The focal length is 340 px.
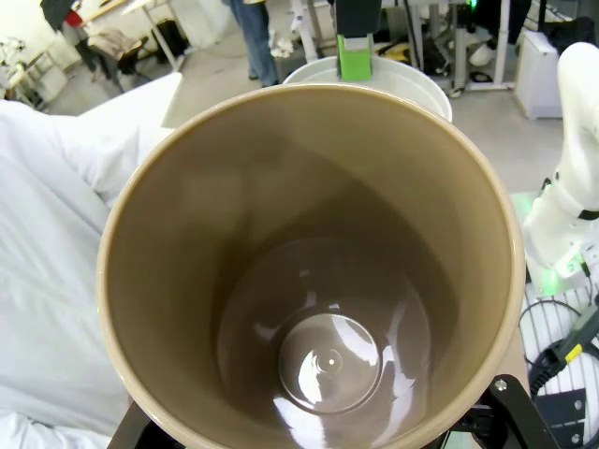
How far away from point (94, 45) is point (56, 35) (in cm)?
263.8

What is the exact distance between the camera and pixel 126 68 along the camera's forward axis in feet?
9.745

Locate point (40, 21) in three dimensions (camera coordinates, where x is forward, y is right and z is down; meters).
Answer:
(3.518, -4.134, -3.331)

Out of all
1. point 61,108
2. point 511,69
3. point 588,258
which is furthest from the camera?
point 61,108

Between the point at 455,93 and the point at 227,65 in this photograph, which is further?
the point at 227,65

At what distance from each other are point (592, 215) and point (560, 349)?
0.756 feet

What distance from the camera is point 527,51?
1.433 m

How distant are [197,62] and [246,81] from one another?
35.84 inches

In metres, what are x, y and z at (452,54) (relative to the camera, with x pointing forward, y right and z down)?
(1.814, 0.975, -1.116)

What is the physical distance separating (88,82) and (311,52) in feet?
12.442

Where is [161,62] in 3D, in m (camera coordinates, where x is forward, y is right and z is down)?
(3.299, -1.551, -1.892)

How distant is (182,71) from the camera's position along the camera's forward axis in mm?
2996

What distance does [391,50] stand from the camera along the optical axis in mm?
1888

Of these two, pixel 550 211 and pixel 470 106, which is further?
pixel 470 106

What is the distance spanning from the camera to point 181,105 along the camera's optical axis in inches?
102.48

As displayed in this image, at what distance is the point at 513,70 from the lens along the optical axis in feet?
6.465

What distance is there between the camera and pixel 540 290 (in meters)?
0.528

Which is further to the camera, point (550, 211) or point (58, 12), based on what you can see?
point (58, 12)

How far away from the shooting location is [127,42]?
2842 millimetres

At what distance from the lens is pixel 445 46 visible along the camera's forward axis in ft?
6.241

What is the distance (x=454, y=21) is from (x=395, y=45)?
474mm

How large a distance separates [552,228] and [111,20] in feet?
13.724

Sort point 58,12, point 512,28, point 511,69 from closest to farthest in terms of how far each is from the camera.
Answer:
point 512,28, point 511,69, point 58,12
